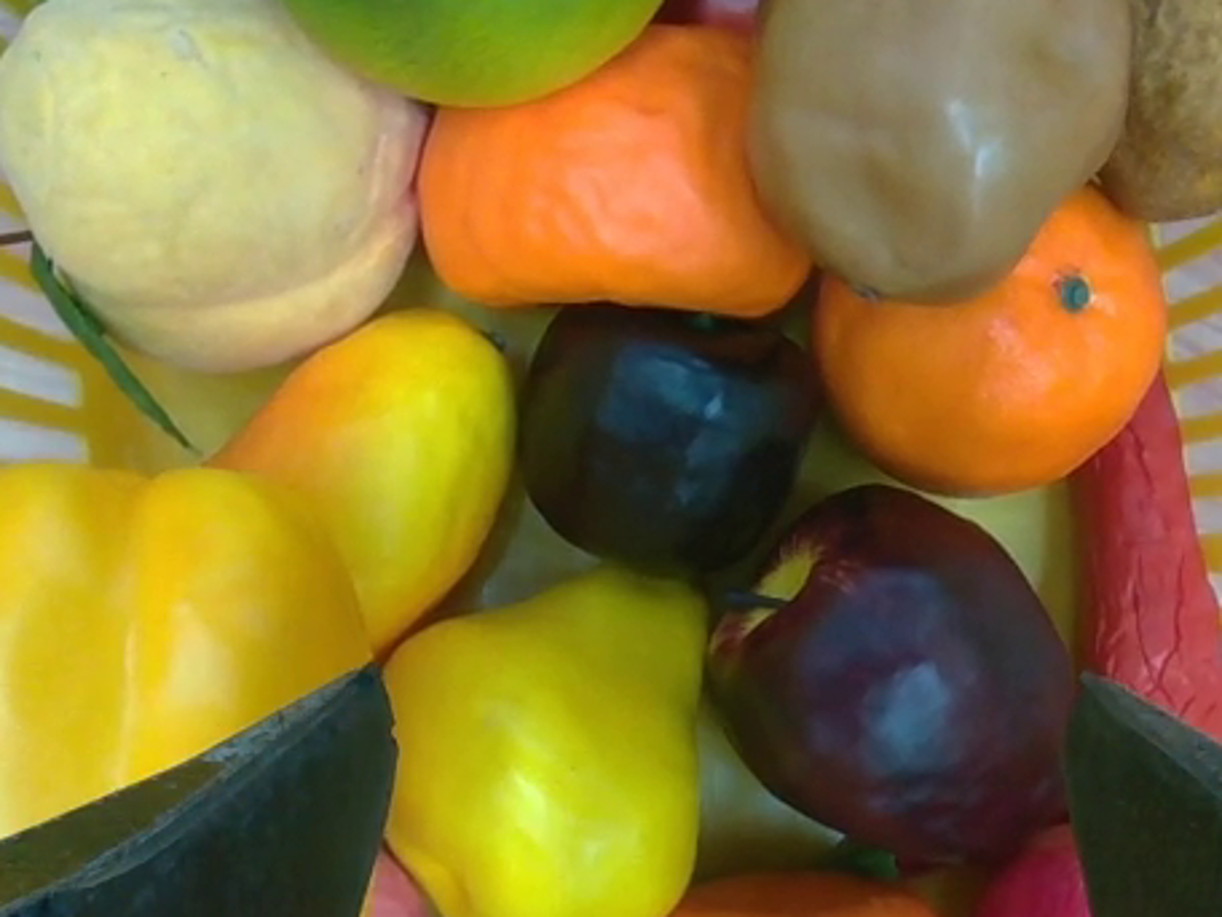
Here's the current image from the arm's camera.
Between the yellow pepper at (121, 609) and the dark purple fruit at (888, 647), the object deeper in the scene is the dark purple fruit.
The distance from the camera to the brown potato at (941, 20) comes out to 17.3 cm.
In reality, the dark purple fruit at (888, 647) is 8.0 cm wide.
